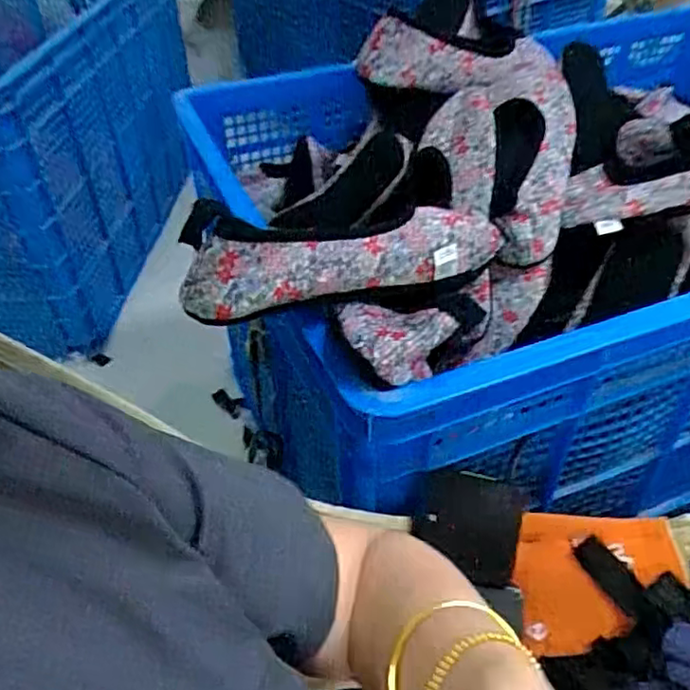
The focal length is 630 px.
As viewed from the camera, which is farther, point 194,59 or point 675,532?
point 194,59

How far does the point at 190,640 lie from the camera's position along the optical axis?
0.22 meters

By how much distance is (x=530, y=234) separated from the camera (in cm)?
58.0

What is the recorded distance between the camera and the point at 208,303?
44.9 centimetres

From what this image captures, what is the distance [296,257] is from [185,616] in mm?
282

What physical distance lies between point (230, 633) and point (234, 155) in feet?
2.84

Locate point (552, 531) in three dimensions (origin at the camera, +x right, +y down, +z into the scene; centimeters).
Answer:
(17.0, 15.3, 51.5)

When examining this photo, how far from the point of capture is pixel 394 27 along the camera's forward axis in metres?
0.71

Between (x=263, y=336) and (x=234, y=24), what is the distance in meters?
0.86

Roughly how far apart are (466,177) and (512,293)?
0.384 feet

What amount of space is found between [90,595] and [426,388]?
0.915 ft

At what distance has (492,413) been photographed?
484 mm

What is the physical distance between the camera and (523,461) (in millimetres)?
582

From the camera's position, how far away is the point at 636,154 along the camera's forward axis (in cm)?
69.3

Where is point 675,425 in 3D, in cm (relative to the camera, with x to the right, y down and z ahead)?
(35.1, 8.5, 66.5)

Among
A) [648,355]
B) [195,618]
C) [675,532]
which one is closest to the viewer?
[195,618]

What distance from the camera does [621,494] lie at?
72.0 centimetres

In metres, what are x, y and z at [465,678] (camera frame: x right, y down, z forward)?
(0.042, 0.115, 0.216)

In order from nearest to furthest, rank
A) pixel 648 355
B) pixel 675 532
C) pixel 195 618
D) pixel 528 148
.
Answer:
1. pixel 195 618
2. pixel 675 532
3. pixel 648 355
4. pixel 528 148

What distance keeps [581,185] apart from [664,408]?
24.0cm

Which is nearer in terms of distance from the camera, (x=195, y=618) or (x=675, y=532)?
(x=195, y=618)

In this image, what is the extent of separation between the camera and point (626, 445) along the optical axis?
0.64m
